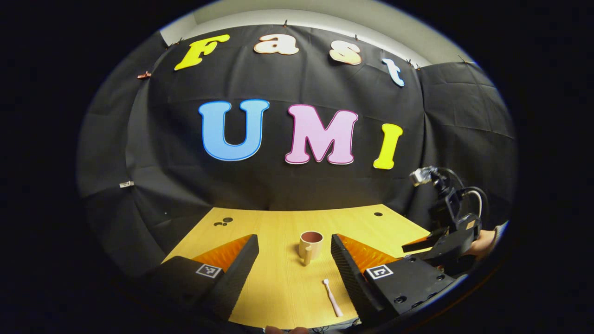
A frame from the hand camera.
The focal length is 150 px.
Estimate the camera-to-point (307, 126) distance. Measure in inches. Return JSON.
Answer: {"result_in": 25.0}
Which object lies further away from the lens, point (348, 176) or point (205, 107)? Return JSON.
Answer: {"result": "point (348, 176)"}
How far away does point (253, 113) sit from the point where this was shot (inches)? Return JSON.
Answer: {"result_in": 22.5}
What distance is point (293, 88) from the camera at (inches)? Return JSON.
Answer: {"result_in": 22.6}
